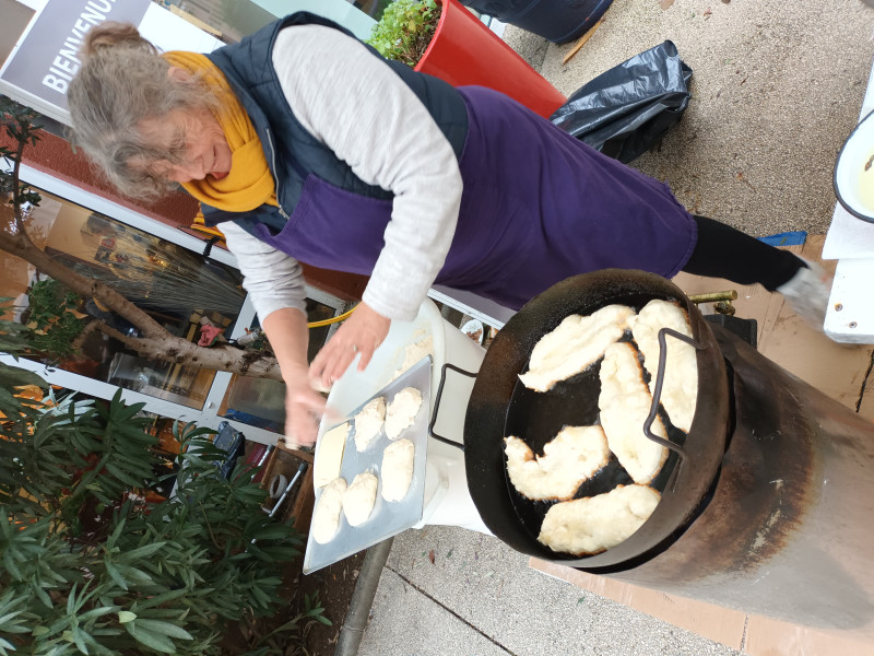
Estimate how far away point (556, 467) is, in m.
1.387
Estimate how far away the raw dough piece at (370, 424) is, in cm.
196.9
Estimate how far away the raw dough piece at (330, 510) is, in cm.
204.5
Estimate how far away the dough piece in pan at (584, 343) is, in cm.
145.2
